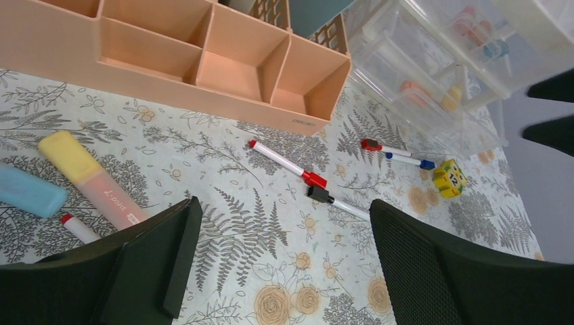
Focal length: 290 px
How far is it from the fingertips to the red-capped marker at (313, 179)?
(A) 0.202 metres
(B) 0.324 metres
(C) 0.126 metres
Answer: A
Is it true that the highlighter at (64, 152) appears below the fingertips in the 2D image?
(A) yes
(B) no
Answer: B
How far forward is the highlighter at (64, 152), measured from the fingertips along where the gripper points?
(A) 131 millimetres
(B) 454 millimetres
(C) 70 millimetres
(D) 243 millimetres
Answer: C
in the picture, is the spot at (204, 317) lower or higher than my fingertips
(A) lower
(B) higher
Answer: A
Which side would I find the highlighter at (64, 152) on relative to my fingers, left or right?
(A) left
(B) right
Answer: A
